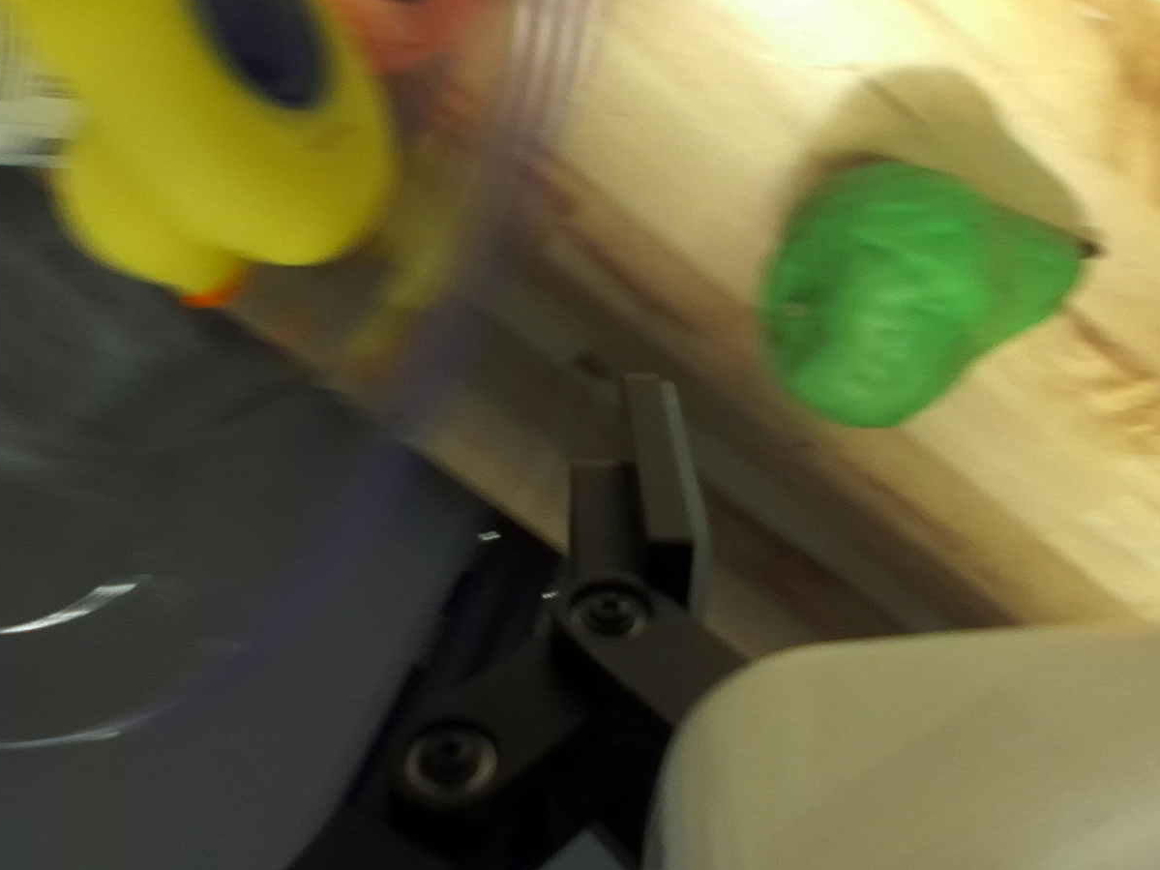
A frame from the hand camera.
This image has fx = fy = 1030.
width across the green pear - 6.4 centimetres
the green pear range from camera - 26.2 centimetres
